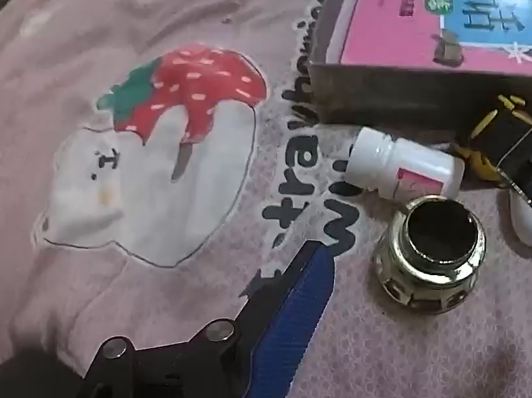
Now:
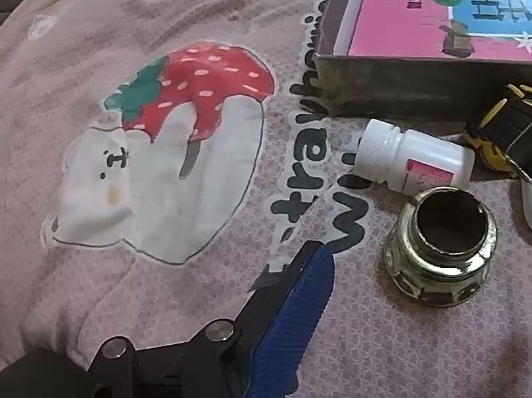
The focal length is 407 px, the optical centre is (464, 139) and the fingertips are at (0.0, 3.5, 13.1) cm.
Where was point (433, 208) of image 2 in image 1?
[423, 216]
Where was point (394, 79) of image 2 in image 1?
[386, 87]
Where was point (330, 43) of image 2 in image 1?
[323, 50]
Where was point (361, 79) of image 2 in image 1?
[353, 87]
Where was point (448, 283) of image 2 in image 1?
[438, 290]
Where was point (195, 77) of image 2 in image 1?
[187, 79]
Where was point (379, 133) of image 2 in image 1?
[371, 141]
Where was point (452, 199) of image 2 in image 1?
[442, 208]
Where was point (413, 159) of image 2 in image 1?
[404, 168]
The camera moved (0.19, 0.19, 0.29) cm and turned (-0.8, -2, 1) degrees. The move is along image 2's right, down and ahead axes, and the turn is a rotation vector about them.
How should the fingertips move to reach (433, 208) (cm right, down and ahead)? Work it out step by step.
Match in image 1: (423, 216)
Lens distortion: small
With the camera's turn undone = (423, 216) rotated by (0.8, 2, -1) degrees = (439, 210)
Disparity in x = 439 - 433 = 6 px, too small to triangulate
Estimated depth ≈ 14.3 cm
Right of the camera = (x - centre x) · depth / focal length = (433 - 464) · 14.3 / 407 = -1.1 cm
Down from the camera = (y - centre y) · depth / focal length = (208 - 139) · 14.3 / 407 = 2.4 cm
Offset = (right, down, depth) - fingertips = (-1.1, 2.4, 14.3) - (0.0, 3.5, 13.1) = (-1.1, -1.1, 1.2) cm
Would closing now pinch that exact spot? maybe
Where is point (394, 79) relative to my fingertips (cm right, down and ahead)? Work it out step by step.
Match in image 1: (386, 87)
Lens distortion: small
With the camera's turn undone = (386, 87) rotated by (0.8, 2, -1) degrees = (400, 83)
Disparity in x = 400 - 394 = 6 px, too small to triangulate
Estimated depth ≈ 18.4 cm
Right of the camera = (x - centre x) · depth / focal length = (394 - 464) · 18.4 / 407 = -3.2 cm
Down from the camera = (y - centre y) · depth / focal length = (79 - 139) · 18.4 / 407 = -2.7 cm
Offset = (right, down, depth) - fingertips = (-3.2, -2.7, 18.4) - (0.0, 3.5, 13.1) = (-3.2, -6.2, 5.3) cm
Would closing now pinch that exact spot? no
